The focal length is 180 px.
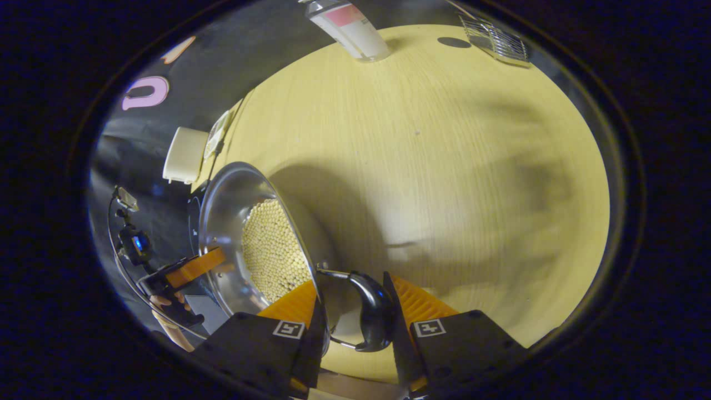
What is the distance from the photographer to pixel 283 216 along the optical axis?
0.219 m

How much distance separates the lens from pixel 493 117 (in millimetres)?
116

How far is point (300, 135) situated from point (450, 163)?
19.6 centimetres

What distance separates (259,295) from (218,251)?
11.3 cm

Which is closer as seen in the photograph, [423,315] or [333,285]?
[423,315]

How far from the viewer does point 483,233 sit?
0.401 feet

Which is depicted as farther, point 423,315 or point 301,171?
point 301,171

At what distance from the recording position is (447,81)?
13.5 cm

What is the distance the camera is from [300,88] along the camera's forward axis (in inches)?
9.51

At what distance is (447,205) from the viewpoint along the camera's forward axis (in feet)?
0.456

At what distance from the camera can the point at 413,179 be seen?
6.06 inches

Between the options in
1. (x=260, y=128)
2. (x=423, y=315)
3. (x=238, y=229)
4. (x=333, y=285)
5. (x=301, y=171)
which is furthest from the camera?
(x=260, y=128)

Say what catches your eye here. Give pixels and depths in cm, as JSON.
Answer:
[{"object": "pot", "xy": [228, 206], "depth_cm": 22.4}]

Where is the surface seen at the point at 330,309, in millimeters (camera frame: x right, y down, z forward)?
(-18, 85, 106)

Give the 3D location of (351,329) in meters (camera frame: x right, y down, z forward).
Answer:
(-0.006, 0.173, 0.167)

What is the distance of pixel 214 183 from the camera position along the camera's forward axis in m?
0.184

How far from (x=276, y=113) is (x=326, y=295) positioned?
0.329 meters

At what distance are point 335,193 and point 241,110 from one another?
1.446 feet
